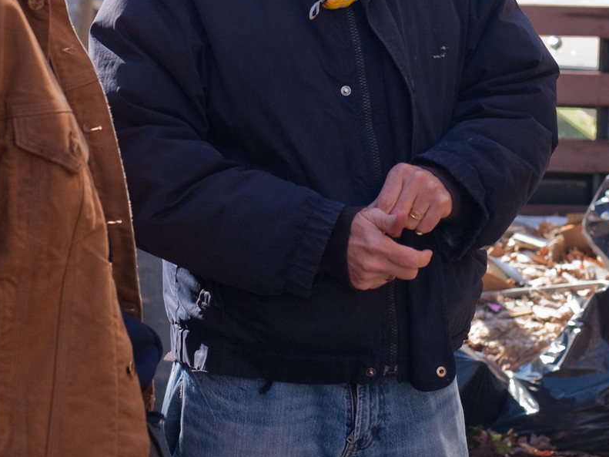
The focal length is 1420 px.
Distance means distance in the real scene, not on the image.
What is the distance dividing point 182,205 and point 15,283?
51 cm

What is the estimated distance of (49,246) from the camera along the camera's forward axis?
5.81ft

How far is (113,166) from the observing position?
2.00 metres

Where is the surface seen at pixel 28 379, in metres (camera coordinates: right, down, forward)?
(-0.34, 0.18, 1.78)

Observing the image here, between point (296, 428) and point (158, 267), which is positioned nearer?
point (296, 428)

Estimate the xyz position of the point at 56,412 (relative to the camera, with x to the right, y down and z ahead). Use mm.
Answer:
(-305, 225, 1800)

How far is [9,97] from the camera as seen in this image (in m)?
1.76

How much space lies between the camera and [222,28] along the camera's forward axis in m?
2.31

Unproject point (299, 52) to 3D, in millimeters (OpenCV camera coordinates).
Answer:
(-8, -290, 2324)

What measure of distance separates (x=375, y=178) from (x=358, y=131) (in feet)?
0.27

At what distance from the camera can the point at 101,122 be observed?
1971 millimetres

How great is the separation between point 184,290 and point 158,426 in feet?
1.02

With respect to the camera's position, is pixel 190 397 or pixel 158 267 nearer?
pixel 190 397

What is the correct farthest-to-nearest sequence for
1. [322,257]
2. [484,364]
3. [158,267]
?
[158,267] > [484,364] > [322,257]

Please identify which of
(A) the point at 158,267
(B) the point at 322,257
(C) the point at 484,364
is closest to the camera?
(B) the point at 322,257

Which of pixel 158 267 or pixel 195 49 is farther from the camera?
pixel 158 267

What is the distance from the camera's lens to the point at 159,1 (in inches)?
91.0

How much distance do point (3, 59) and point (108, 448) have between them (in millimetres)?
503

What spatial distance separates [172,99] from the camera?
7.50 feet

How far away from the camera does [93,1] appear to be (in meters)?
18.5

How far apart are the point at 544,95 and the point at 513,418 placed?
240cm

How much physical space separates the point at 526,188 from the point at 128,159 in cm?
69

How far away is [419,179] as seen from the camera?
2260 mm
